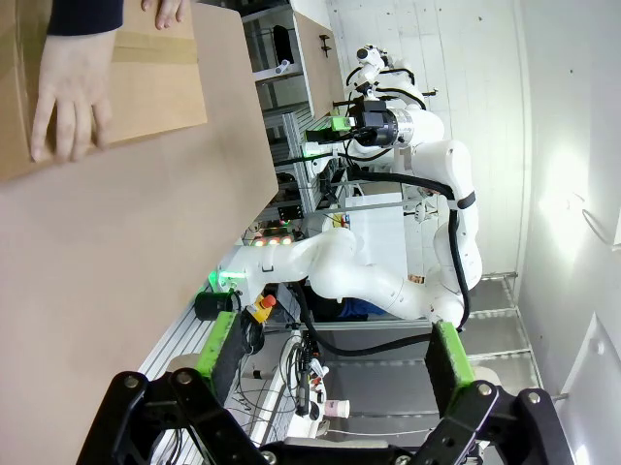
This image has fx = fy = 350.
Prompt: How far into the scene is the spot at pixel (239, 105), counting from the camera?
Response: 894 mm.

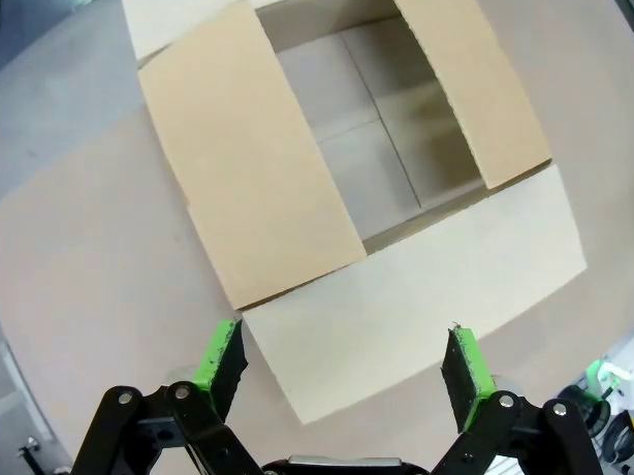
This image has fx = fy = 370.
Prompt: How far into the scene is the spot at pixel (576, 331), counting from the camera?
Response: 517 mm.

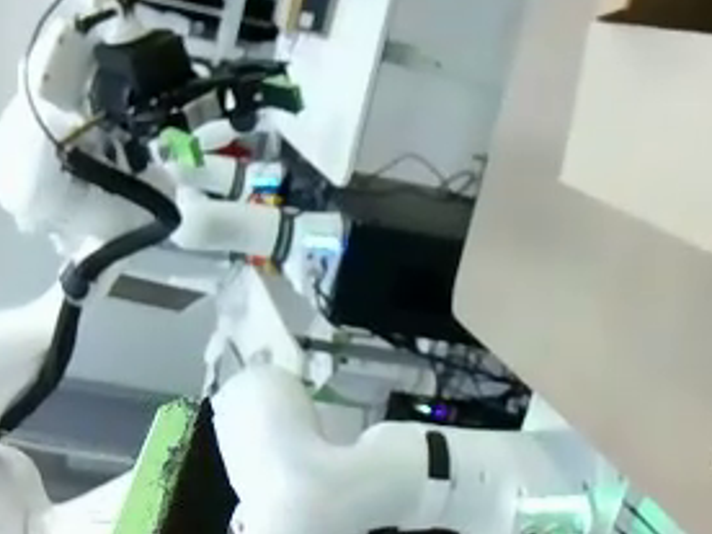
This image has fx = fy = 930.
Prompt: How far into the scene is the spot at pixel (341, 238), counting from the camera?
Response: 1992 mm.

